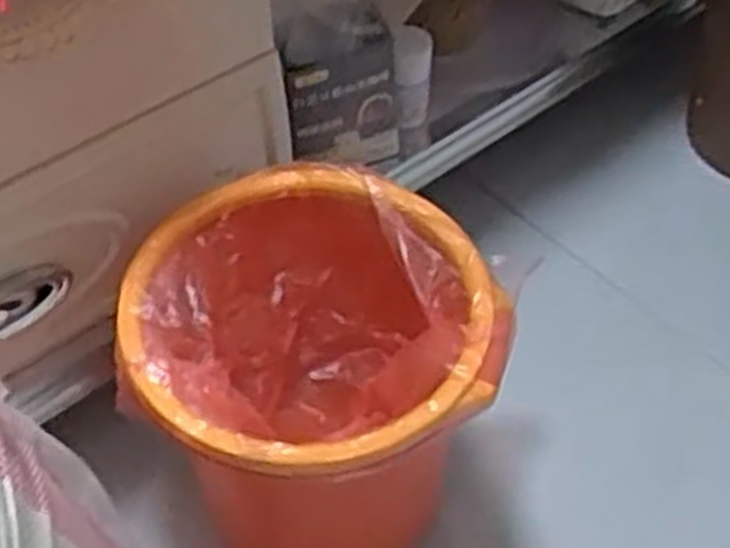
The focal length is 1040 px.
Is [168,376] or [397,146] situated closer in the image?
[168,376]

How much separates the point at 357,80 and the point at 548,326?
0.346m

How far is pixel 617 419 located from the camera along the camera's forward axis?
108.4cm

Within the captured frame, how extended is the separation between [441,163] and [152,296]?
44.3cm

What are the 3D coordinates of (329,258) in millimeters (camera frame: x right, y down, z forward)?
(-29, -14, 849)

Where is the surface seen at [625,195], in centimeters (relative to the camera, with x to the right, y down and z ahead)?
(29.9, -9.1, 121.0)

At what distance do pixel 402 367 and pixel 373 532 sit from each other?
15.4 centimetres

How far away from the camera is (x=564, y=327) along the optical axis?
3.633 feet

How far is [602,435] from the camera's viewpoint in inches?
42.58

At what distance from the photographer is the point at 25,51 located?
643mm

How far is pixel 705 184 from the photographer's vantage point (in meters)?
1.220

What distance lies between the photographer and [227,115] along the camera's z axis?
2.743ft

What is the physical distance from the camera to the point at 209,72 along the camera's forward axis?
78.7 cm

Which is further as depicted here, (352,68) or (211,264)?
(352,68)

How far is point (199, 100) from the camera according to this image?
0.803 m

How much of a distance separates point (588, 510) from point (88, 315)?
21.23 inches

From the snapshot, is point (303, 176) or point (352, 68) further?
point (352, 68)

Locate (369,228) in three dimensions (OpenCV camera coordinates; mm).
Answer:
(3, -38, 859)

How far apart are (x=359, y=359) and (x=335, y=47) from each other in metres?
0.291

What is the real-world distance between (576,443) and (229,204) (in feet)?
1.590

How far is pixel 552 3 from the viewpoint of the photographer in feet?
3.943

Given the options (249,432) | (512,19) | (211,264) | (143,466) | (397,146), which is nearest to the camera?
(249,432)

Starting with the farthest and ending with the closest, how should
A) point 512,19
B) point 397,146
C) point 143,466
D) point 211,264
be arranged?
point 512,19 → point 397,146 → point 143,466 → point 211,264
